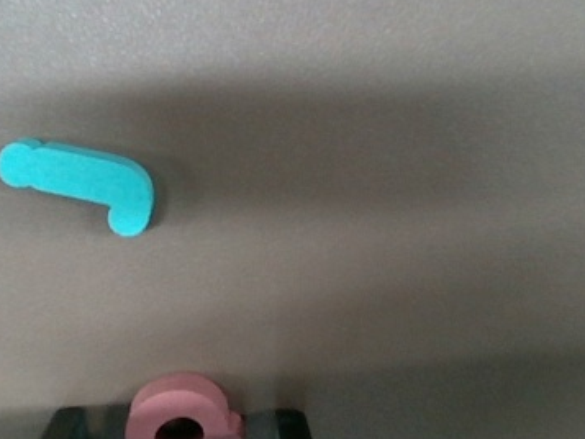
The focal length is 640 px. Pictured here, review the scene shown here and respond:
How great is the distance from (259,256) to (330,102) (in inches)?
1.46

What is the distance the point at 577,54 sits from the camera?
13.9cm

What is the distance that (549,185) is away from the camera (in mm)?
146

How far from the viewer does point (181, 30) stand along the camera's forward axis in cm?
12.8

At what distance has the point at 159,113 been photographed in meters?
0.132

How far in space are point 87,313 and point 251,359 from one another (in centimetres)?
4.0

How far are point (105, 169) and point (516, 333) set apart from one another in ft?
0.333

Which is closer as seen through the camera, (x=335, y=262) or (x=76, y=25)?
(x=76, y=25)

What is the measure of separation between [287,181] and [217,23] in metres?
0.036

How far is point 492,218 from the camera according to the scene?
14.7 centimetres

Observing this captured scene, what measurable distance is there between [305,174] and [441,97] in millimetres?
33

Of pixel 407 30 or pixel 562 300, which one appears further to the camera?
pixel 562 300

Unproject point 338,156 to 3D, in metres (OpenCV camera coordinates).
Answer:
(0.010, -0.014, 0.139)

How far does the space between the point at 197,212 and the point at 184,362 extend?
3.7cm

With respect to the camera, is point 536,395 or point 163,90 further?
point 536,395

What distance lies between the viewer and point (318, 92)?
0.135 meters

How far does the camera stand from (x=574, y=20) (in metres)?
0.137

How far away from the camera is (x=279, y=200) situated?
140mm

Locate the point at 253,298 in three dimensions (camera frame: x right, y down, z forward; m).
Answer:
(-0.009, 0.018, 0.146)

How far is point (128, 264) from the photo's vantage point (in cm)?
14.0

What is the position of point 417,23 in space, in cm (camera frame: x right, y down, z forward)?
(2.5, -4.0, 13.3)
